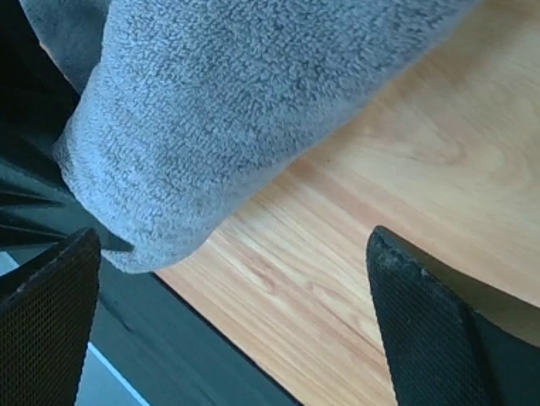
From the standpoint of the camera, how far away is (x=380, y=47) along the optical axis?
0.132 m

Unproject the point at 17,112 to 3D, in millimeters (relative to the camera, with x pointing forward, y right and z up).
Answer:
(203, -97, 34)

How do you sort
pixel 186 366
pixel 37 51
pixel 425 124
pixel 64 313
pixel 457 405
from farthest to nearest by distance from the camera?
pixel 186 366 > pixel 37 51 > pixel 425 124 > pixel 64 313 > pixel 457 405

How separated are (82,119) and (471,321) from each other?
0.138m

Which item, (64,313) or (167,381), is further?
(167,381)

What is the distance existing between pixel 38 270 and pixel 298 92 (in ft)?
0.248

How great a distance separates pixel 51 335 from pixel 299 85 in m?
0.082

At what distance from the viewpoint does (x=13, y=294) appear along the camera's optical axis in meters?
0.095

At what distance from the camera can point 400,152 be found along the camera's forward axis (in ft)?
0.637

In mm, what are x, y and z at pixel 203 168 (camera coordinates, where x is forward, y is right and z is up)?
(165, -20, 11)

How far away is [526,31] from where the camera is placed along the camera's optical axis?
154 millimetres

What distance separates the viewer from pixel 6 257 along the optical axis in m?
0.478

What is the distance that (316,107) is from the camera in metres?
0.145

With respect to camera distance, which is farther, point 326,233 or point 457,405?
point 326,233

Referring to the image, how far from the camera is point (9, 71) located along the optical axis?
20.4 centimetres

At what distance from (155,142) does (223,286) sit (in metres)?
0.145

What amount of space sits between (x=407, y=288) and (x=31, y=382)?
7.7 centimetres

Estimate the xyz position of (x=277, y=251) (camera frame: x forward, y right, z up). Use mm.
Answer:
(257, 3, -22)

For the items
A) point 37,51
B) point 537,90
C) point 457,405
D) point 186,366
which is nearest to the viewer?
point 457,405

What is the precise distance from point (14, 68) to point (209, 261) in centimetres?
13.9

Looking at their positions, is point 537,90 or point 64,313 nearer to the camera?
point 64,313

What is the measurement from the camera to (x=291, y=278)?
25.7 centimetres

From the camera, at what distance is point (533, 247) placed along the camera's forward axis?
0.585ft
